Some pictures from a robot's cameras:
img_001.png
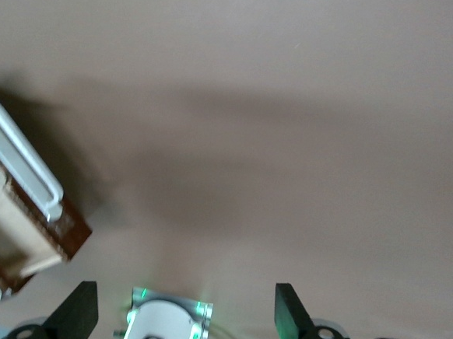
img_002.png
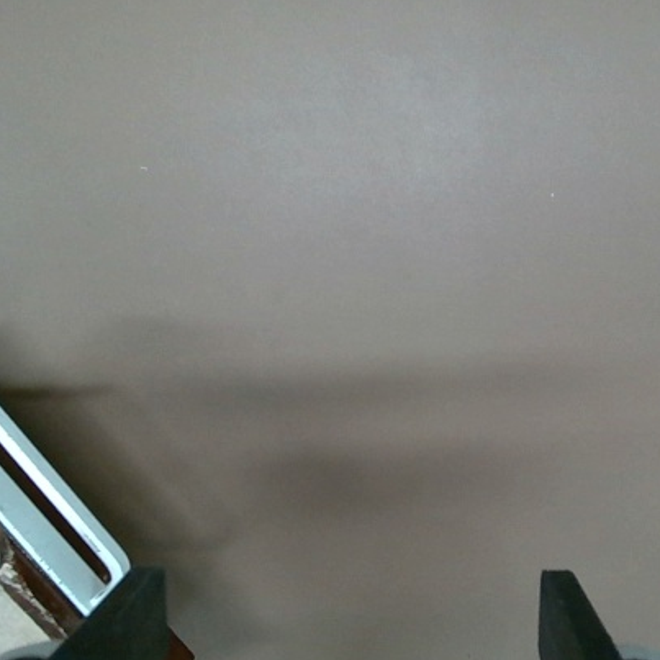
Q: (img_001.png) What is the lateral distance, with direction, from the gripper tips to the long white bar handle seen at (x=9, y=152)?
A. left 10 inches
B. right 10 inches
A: A.
